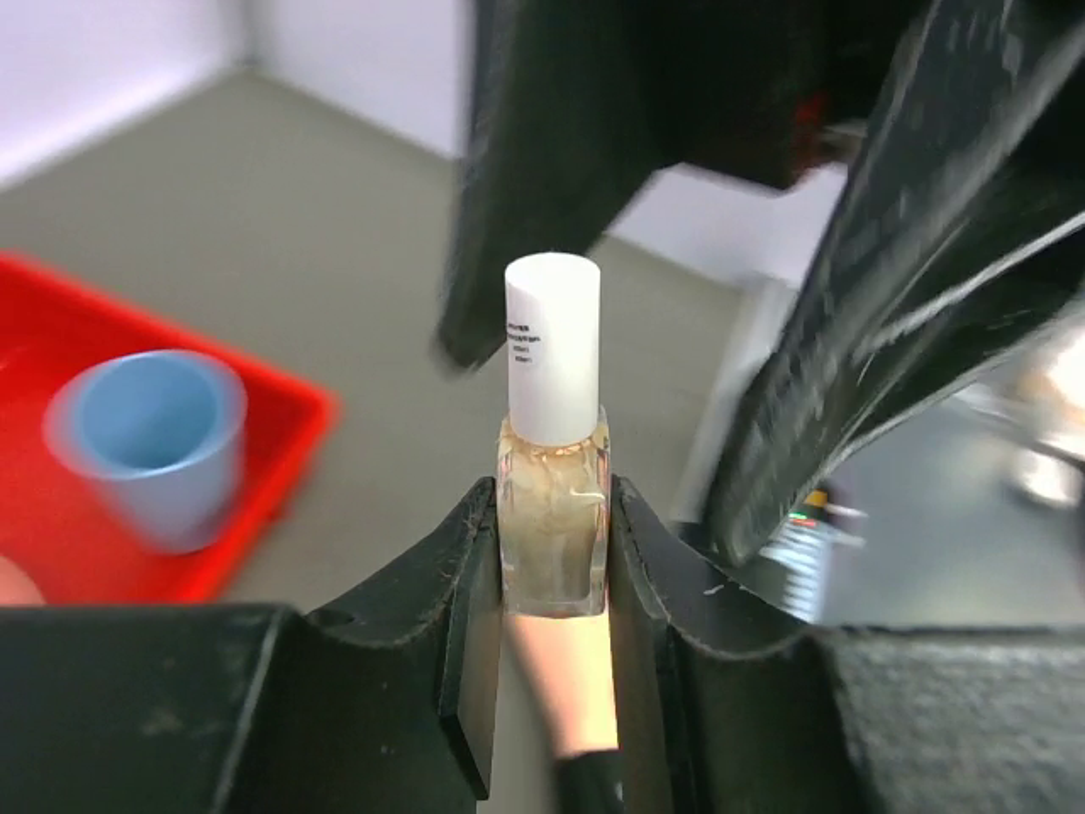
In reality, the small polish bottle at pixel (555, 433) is 2cm wide.
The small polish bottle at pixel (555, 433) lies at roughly 11cm from the camera.
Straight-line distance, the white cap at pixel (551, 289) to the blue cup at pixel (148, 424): 42cm.
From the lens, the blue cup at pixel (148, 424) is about 43cm away.
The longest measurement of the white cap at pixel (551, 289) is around 3cm.
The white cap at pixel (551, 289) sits 10cm from the camera.
